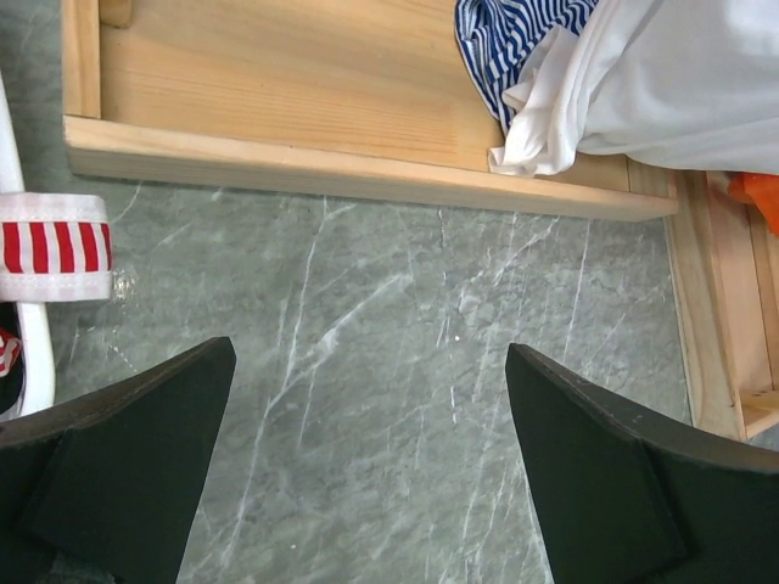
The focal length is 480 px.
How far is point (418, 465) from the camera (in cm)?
39.3
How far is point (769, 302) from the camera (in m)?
0.70
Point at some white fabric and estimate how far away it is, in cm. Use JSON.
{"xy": [666, 82], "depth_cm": 33.5}
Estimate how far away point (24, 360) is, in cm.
20.1
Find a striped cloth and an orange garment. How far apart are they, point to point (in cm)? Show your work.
Striped cloth: at (55, 236), depth ≈ 19.6 cm
Orange garment: at (756, 189), depth ≈ 41.0 cm
Offset in the image plane ≈ 46.4 cm
Depth offset = 41.0 - 19.6 = 21.4 cm
Straight-line distance = √(offset in the image plane² + depth offset²) = √(46.4² + 21.4²) = 51.1 cm
